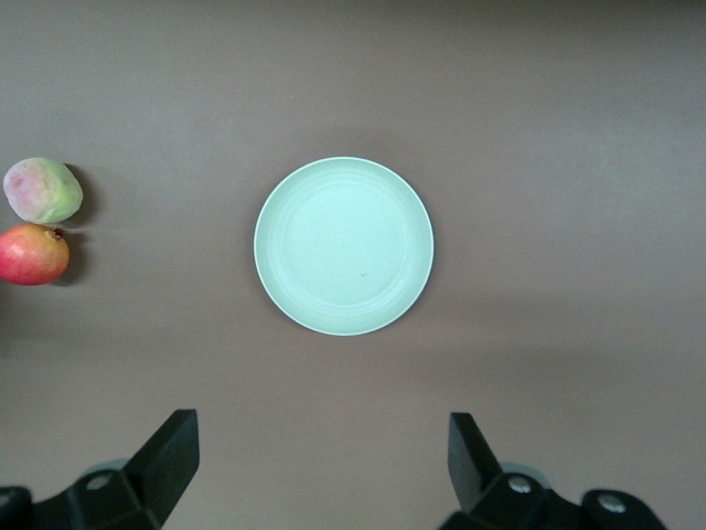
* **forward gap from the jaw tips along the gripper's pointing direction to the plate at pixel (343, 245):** 40.0 cm
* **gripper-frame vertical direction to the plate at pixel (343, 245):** up
